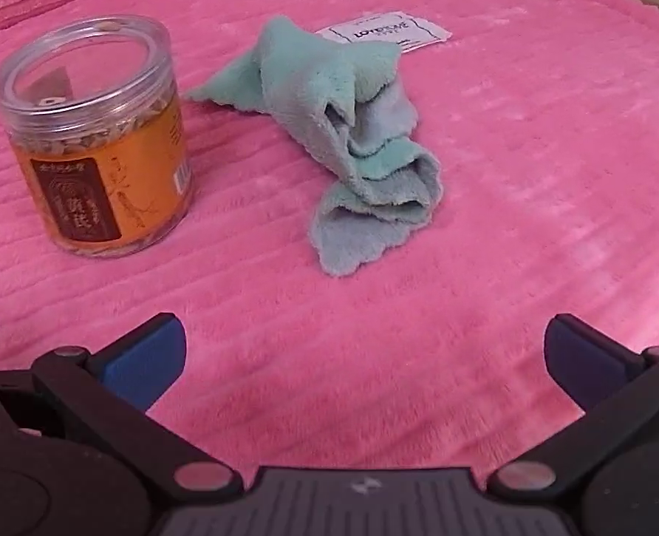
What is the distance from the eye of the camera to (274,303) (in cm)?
23.6

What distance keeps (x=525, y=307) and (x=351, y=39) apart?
0.814 ft

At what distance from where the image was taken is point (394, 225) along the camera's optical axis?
254 mm

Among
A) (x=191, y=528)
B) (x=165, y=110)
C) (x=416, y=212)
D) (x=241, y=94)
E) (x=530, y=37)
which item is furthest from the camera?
(x=530, y=37)

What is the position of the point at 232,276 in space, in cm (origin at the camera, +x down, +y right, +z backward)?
(0.4, -4.3, -24.7)

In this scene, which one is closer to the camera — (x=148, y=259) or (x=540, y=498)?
(x=540, y=498)

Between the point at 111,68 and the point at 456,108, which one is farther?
the point at 456,108

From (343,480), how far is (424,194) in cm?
20.1

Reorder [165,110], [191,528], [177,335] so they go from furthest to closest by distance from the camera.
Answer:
[165,110] → [177,335] → [191,528]

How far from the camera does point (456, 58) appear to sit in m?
0.365

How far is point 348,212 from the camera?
254 mm

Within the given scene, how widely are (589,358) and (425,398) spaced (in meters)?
0.107

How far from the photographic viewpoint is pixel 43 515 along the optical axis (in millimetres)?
51

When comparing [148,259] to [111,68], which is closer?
[111,68]

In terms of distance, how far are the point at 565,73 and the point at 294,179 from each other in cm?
21.7

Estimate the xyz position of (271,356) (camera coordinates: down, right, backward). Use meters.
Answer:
(0.036, -0.023, -0.220)

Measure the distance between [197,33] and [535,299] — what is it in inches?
12.82

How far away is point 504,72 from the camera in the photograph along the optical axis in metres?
0.352

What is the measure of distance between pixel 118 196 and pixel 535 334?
190 mm

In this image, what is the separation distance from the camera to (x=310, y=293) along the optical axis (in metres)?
0.240

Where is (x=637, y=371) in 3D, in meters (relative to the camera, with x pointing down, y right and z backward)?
(0.021, 0.057, -0.091)

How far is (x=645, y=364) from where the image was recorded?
90 millimetres

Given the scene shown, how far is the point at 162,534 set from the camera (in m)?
0.051
